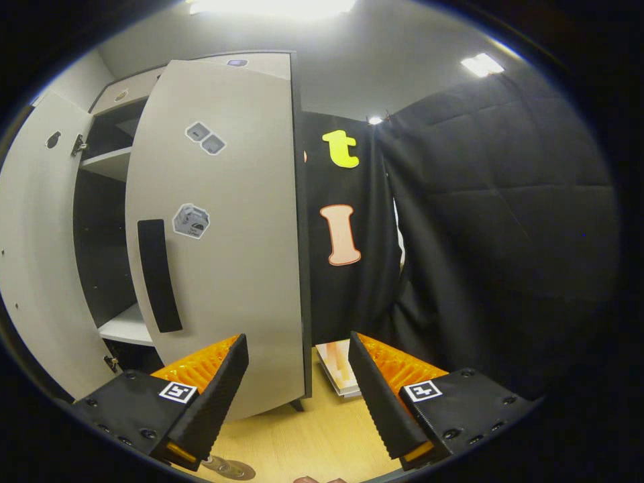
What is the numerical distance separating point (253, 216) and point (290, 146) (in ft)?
0.492

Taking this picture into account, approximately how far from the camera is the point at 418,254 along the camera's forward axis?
0.989 metres

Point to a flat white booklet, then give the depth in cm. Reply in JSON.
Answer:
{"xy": [337, 369], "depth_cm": 53.9}

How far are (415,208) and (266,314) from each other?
92.8cm

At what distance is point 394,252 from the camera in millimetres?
1118

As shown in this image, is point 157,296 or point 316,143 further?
point 316,143

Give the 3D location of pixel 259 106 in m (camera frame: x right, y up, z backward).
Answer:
(-0.098, 0.262, -0.286)

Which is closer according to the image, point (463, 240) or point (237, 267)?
point (237, 267)

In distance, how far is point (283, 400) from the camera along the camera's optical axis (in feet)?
1.168

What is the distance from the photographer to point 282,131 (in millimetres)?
315

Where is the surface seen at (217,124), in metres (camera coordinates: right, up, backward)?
(-0.151, 0.203, -0.250)

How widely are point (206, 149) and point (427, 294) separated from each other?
1062 millimetres

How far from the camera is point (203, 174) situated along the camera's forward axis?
250mm

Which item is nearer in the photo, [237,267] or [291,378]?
[237,267]

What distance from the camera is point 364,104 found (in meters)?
1.142

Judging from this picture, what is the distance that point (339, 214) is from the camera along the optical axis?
1019 millimetres

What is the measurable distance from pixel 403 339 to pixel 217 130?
4.158 feet

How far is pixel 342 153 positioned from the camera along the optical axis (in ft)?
3.517
